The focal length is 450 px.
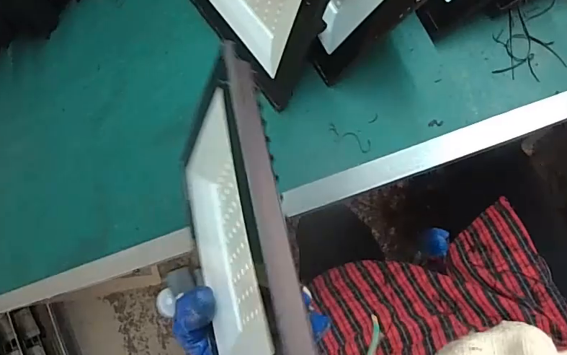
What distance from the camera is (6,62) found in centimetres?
49.9

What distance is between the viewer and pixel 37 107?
46.0cm

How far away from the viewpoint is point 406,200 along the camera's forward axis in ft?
3.515

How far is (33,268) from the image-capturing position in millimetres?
432

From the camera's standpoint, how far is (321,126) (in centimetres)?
35.0

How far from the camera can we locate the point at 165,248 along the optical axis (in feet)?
1.240

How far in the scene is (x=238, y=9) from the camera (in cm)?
35.7

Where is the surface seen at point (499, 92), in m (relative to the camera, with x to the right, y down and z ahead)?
(0.163, -0.065, 0.305)

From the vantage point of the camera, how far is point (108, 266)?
1.290ft

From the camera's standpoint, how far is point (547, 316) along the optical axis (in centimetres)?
35.8
